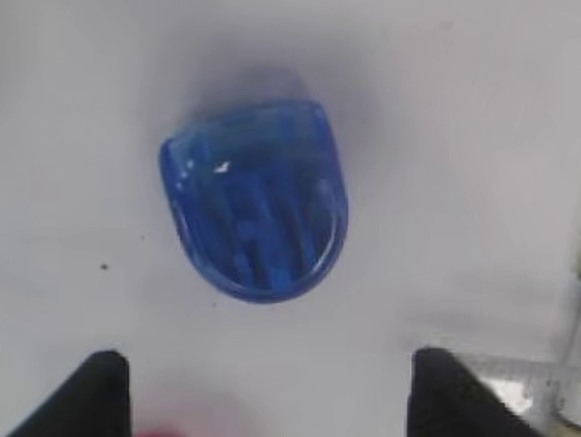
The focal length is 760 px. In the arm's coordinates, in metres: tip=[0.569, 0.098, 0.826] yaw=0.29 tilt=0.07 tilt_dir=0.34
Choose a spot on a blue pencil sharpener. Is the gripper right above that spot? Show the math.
Blue pencil sharpener: pixel (253, 185)
Spot straight below the gripper: (254, 282)
Gap right in the image: about 0.000 m
Gap up in the image: about 0.021 m
Image right, in the arm's axes = (cos(yaw), sin(yaw)) = (cos(0.29), sin(0.29)) = (0.958, 0.286)
Image up, in the arm's axes = (-sin(yaw), cos(yaw)) = (-0.286, 0.958)
Move = gap right * image right + gap up * image up = 0.000 * (0.958, 0.286) + 0.021 * (-0.286, 0.958) = (-0.006, 0.020) m
Target = tip + move = (0.569, 0.098) + (-0.006, 0.020) = (0.563, 0.118) m
Distance to move = sqrt((-0.006)^2 + 0.020^2) = 0.021 m
Lined up (within 0.02 m)? 0.021 >= 0.02, so no
